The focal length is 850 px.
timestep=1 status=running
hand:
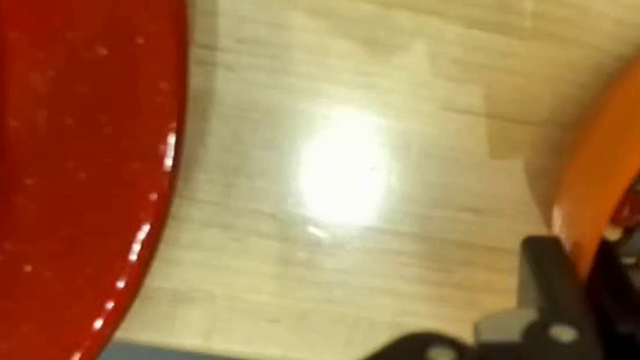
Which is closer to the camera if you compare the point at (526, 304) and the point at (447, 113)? the point at (526, 304)
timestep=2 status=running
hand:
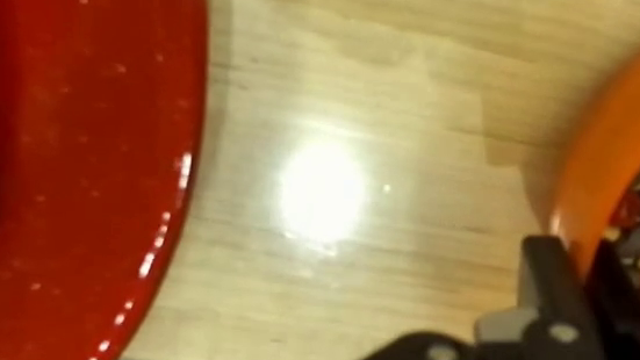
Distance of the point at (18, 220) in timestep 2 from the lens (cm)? 18.8 cm from the camera.
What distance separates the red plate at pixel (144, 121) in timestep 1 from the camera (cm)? That's 17.3 cm.
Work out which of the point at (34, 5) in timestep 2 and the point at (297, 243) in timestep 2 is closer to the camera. The point at (34, 5) in timestep 2, I think.
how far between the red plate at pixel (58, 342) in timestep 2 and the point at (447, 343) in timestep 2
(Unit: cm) It comes to 10.8 cm.
